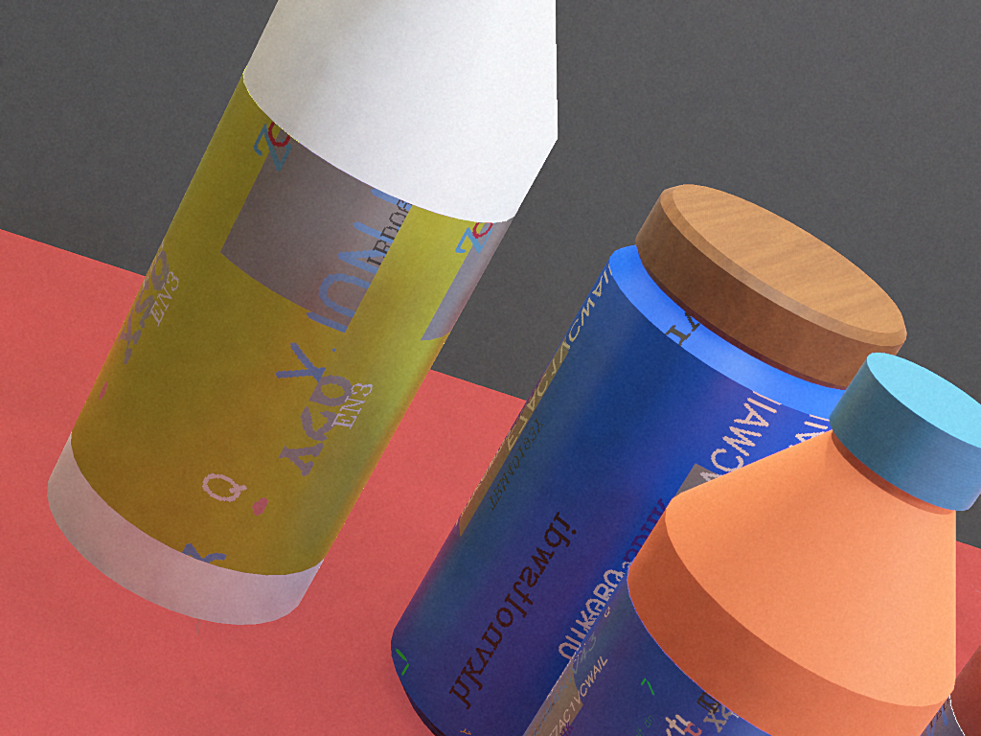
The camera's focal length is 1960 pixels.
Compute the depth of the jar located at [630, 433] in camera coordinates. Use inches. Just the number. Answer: 16.4
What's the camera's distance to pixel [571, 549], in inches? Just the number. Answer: 16.8
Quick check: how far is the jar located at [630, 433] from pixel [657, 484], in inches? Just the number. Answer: 0.5
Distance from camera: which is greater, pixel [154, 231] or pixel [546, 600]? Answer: pixel [154, 231]
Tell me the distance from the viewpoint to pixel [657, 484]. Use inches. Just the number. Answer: 16.4
